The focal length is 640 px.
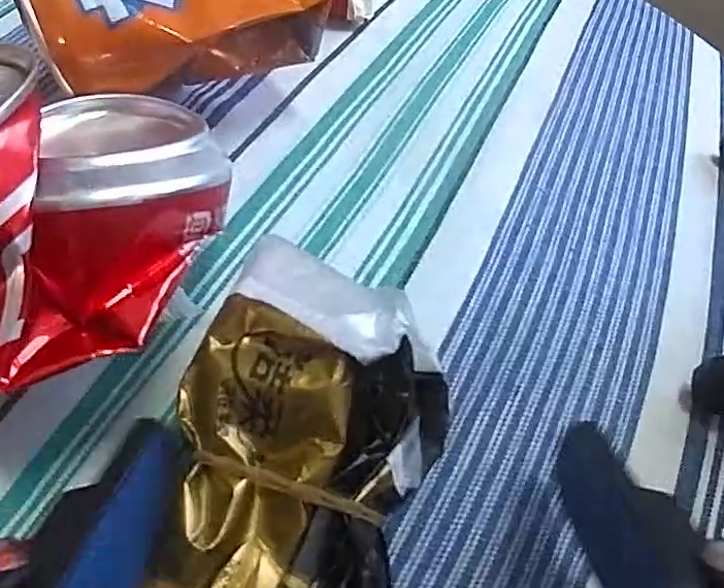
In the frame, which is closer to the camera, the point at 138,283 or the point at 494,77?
the point at 138,283

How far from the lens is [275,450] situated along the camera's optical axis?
0.11 meters

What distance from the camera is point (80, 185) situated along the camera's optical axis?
10.3 centimetres

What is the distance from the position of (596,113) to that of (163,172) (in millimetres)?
161

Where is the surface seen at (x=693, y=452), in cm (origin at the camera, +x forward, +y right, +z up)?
(13.5, 8.0, -4.0)

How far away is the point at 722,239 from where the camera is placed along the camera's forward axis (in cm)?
17.8

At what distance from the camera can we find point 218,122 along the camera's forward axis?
0.19m

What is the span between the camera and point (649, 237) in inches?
6.90

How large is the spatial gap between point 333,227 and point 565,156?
0.08 metres

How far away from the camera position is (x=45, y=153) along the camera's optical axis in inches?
4.19

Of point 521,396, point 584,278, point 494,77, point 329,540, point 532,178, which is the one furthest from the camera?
point 494,77

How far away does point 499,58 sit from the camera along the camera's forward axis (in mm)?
224

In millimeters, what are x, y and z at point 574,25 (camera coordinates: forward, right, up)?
(247, 94, 116)

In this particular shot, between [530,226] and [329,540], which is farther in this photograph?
[530,226]

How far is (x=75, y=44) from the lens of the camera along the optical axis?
13.9cm

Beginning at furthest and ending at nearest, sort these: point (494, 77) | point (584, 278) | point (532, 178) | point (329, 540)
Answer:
point (494, 77), point (532, 178), point (584, 278), point (329, 540)

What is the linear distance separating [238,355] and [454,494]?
5.4 cm

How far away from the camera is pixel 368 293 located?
0.12 meters

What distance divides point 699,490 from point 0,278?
0.15 meters

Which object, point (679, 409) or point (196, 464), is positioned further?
point (679, 409)

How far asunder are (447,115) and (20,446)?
15.9 cm

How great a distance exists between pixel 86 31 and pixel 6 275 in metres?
0.08

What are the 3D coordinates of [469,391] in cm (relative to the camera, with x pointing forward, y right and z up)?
(14.2, 2.5, -2.2)
